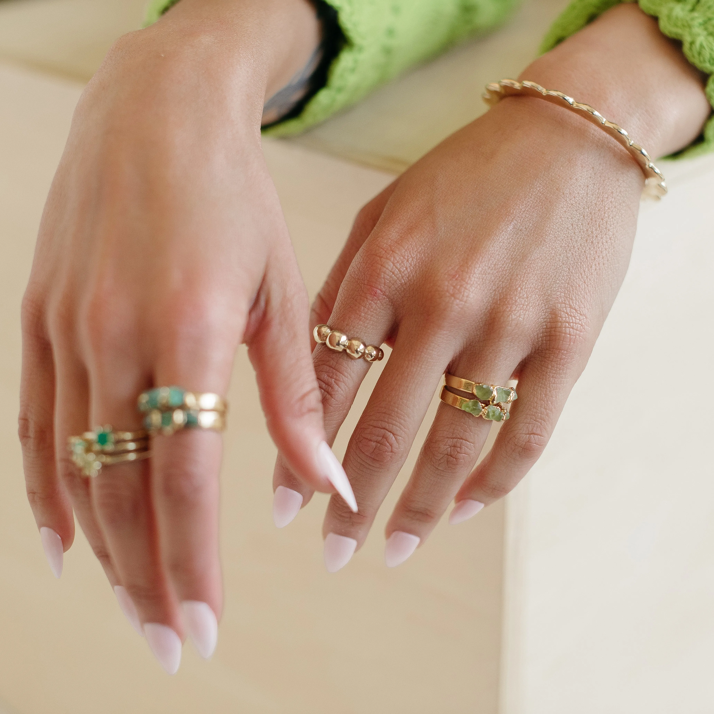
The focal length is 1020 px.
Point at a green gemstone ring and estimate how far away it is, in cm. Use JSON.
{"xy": [475, 406], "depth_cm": 28.5}
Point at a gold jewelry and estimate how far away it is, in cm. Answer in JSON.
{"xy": [591, 116], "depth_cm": 30.7}
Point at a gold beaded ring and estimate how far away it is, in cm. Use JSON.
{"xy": [347, 344], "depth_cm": 28.4}
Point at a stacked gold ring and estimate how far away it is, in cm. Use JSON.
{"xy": [181, 410], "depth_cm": 23.6}
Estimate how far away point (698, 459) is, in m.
0.33
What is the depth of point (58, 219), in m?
0.26
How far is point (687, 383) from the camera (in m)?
0.34
